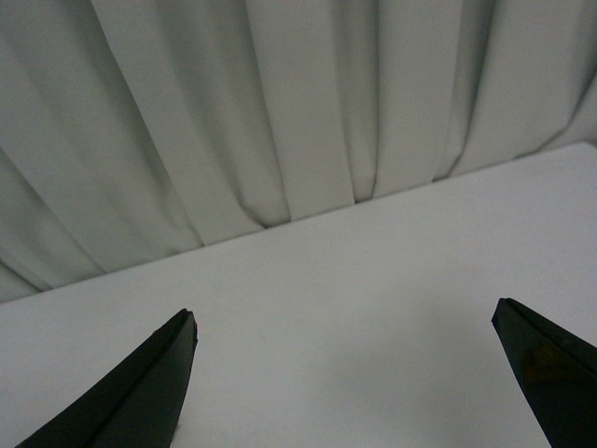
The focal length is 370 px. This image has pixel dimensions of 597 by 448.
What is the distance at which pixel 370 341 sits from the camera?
37.8cm

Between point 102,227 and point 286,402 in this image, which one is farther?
point 102,227

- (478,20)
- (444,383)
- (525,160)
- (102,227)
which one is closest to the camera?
(444,383)

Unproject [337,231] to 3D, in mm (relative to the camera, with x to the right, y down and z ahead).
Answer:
(52, 3, 509)

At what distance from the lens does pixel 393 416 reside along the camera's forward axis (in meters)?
0.32

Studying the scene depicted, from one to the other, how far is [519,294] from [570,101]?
0.29 meters

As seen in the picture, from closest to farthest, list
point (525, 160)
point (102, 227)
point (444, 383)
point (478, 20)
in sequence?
point (444, 383) < point (478, 20) < point (102, 227) < point (525, 160)

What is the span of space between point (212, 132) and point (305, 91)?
0.11 meters

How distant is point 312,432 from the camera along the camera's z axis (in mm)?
320

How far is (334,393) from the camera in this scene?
343mm

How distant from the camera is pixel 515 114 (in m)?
0.47

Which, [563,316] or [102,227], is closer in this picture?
[563,316]

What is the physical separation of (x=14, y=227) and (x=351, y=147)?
40.6cm

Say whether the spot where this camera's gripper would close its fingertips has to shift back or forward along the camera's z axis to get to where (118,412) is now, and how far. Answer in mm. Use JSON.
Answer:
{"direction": "back", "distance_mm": 29}

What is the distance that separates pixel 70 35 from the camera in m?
0.31

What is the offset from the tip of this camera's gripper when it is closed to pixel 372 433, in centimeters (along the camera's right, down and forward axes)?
(5.5, 15.1, 21.1)

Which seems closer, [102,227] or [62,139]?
[62,139]

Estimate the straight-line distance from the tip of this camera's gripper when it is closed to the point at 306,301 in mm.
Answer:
334

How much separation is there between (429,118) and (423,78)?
54mm

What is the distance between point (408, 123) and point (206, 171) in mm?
241

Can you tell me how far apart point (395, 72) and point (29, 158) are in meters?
0.38

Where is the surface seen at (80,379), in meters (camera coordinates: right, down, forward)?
(-0.239, 0.165, 0.402)

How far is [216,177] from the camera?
426mm

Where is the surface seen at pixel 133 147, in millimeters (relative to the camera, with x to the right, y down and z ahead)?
(-173, -84, 387)

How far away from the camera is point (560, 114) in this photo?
1.640ft

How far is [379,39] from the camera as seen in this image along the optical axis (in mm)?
367

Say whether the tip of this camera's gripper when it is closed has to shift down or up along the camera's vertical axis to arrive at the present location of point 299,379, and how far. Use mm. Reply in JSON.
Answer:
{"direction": "down", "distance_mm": 124}
